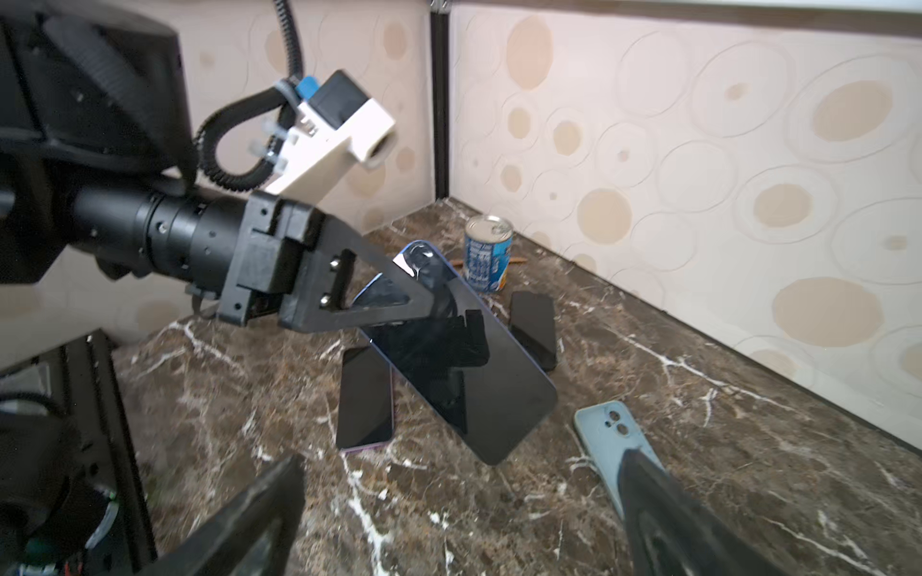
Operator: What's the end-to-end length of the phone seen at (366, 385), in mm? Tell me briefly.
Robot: The maximum extent of the phone seen at (366, 385) is roughly 140 millimeters.
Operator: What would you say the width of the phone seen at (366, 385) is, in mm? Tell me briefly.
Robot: The real width of the phone seen at (366, 385) is roughly 72 millimeters.
